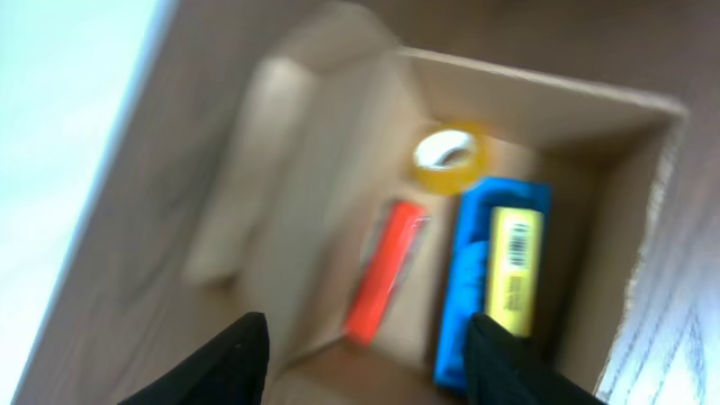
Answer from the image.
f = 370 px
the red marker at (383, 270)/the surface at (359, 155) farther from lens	red marker at (383, 270)
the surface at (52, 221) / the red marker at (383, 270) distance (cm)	38.3
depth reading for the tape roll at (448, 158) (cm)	25.4
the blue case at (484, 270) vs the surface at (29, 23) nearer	blue case at (484, 270)
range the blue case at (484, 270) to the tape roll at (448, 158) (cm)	7.9
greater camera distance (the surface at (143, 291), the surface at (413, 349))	surface at (143, 291)
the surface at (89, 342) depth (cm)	37.0
